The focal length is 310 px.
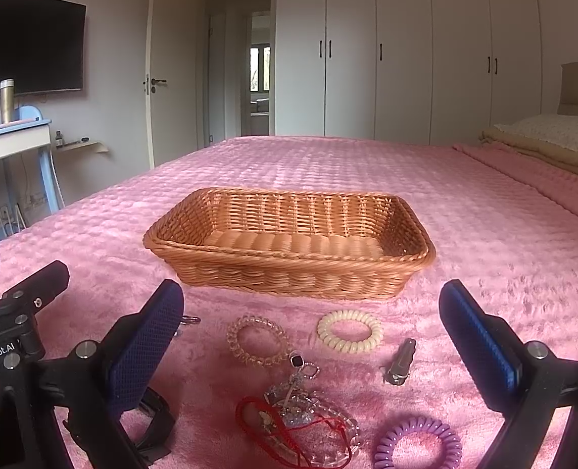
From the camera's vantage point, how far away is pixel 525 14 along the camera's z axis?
1379mm

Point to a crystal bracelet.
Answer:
(315,418)

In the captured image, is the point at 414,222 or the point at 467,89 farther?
the point at 467,89

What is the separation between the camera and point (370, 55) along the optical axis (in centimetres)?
181.5

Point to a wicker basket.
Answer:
[290,244]

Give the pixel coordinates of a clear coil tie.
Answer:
(257, 339)

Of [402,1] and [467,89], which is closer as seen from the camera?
[402,1]

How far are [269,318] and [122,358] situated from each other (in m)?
0.21

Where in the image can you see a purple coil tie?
[418,451]

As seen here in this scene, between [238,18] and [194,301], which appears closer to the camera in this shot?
[194,301]

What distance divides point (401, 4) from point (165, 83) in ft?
6.32

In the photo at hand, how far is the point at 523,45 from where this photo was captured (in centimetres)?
149.8

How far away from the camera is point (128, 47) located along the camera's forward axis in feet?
5.67

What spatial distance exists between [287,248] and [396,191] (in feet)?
1.14

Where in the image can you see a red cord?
(315, 464)

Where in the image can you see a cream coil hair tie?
(349, 332)

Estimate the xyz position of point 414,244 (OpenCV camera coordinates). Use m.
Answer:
(0.126, 0.012, 0.299)

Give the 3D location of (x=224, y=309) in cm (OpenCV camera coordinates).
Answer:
(-6.3, 7.3, 29.1)

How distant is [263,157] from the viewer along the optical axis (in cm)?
97.0

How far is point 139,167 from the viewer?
7.041ft

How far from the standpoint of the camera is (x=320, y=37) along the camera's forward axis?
5.970 feet

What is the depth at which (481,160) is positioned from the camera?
3.261ft

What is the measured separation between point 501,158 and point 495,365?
1.23 m
